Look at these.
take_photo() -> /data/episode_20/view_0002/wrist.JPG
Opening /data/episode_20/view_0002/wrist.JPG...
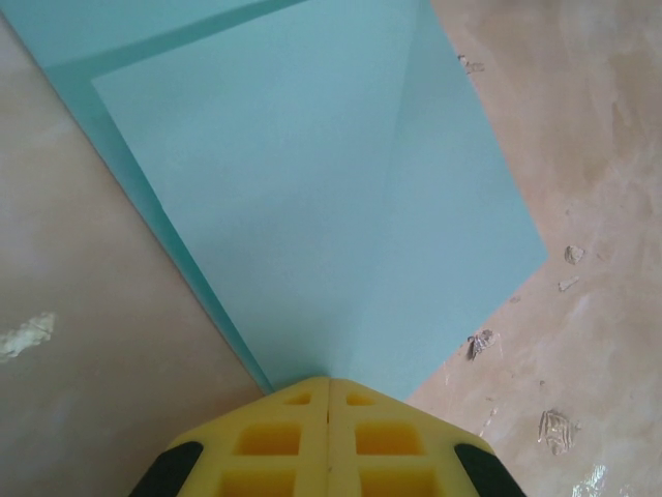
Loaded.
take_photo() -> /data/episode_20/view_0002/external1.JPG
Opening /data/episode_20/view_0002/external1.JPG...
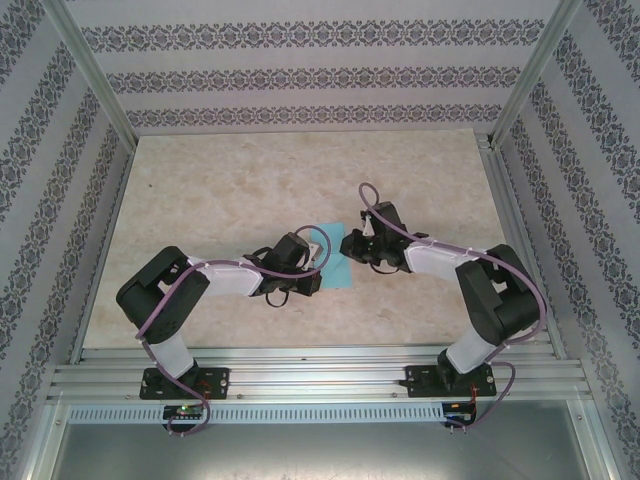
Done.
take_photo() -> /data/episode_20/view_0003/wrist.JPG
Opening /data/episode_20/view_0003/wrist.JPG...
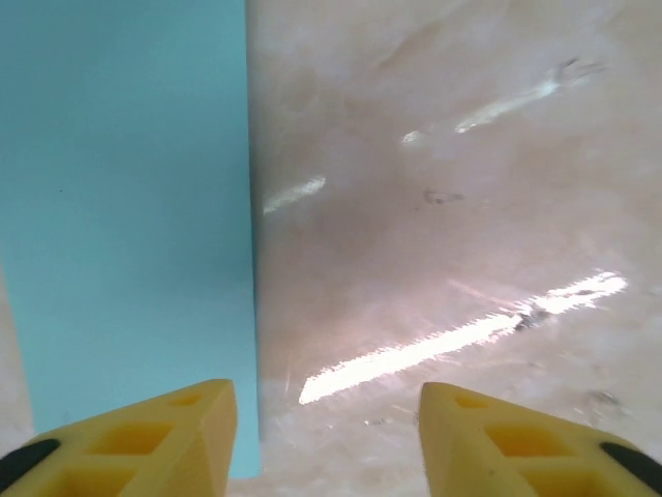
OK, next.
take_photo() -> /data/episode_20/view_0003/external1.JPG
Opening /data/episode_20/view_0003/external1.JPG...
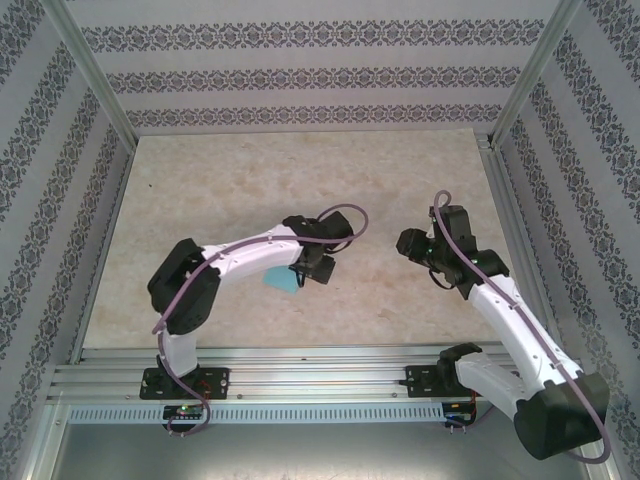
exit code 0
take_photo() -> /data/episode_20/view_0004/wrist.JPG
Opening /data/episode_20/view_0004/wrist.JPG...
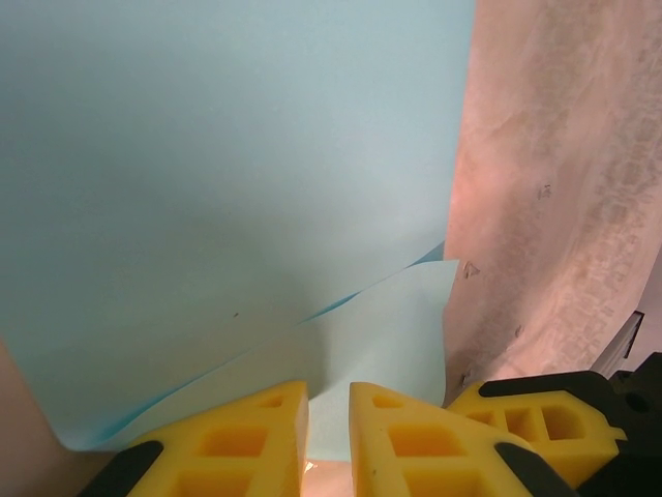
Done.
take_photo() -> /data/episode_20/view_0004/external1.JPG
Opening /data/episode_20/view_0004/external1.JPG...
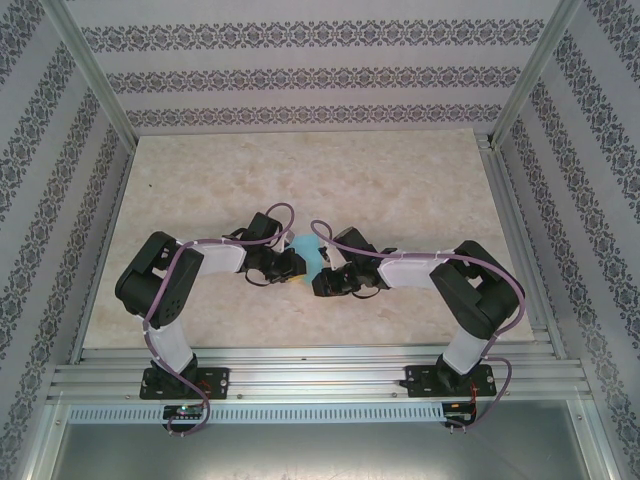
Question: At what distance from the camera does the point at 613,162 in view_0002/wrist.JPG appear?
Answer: 146 mm.

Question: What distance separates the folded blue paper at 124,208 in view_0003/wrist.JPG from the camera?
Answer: 140 mm.

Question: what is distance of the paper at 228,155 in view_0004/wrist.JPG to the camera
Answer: 62 mm.

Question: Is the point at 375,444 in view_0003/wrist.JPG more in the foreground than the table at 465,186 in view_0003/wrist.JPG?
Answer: No.

